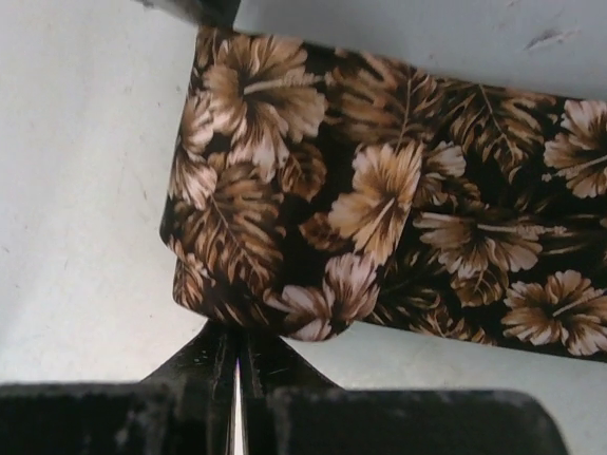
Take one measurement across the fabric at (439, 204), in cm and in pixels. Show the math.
Real size ≈ 6.7 cm
Edges: (416, 332), (462, 81)
Apparent size = √((462 − 416)² + (332 − 81)²) = 255 px
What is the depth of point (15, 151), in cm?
16.8
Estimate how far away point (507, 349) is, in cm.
12.8
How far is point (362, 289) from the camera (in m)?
0.095
